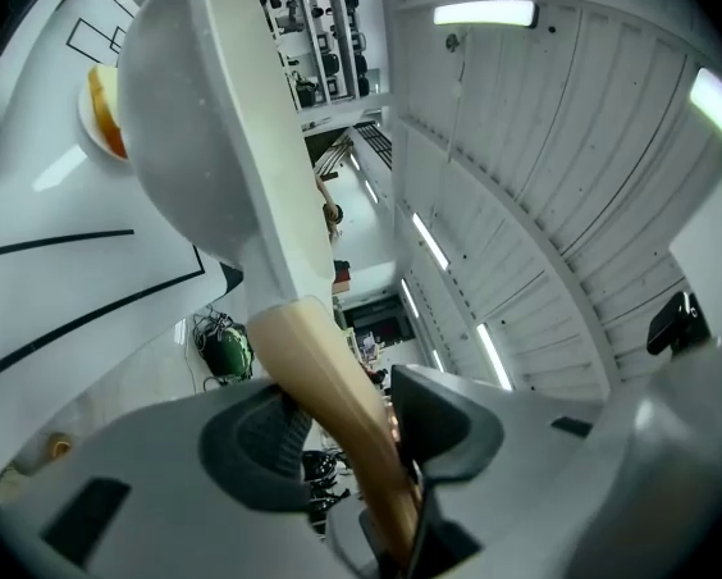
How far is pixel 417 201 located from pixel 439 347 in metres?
3.252

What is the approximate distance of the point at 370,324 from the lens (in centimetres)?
486.0

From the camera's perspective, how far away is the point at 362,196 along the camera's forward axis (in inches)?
187.77

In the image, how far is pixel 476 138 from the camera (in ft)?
5.612

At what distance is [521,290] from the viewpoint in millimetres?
1925

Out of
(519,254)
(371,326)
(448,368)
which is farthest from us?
(371,326)

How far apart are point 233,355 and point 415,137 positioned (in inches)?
154.99

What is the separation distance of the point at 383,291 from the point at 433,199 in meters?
2.527

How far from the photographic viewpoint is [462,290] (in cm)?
317.6

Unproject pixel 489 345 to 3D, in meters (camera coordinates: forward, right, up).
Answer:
(2.458, 1.818, -0.797)

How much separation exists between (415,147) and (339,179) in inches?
97.17

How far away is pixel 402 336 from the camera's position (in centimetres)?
468.0

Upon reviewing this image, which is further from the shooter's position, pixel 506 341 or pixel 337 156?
pixel 337 156

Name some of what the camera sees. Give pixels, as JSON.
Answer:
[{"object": "wooden handle", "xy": [325, 374]}]

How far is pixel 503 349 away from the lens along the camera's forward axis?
8.262 ft

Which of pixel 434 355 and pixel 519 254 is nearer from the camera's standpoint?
pixel 519 254

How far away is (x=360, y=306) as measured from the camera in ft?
16.366

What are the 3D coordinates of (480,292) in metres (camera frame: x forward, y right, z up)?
(2.725, 1.820, -0.064)
